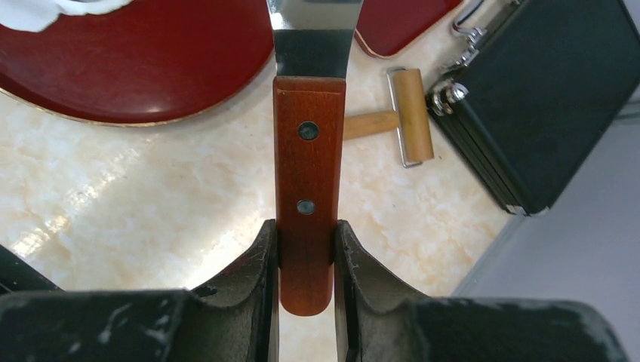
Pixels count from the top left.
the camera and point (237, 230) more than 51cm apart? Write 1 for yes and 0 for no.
0
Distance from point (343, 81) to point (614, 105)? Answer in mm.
Approximately 506mm.
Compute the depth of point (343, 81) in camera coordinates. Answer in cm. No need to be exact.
It's about 10cm away.
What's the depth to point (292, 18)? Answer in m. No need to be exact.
0.10m.
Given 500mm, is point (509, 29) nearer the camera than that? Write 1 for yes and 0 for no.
1
